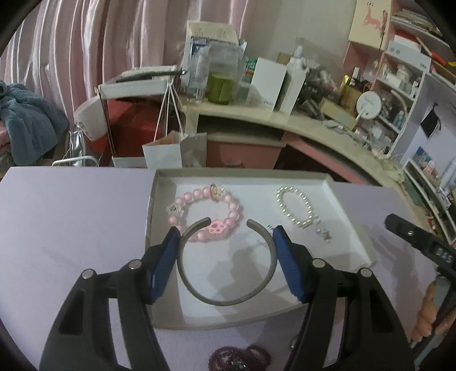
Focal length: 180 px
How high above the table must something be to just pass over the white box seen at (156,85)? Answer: about 8.7 centimetres
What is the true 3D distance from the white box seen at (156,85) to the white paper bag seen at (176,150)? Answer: about 18.7 centimetres
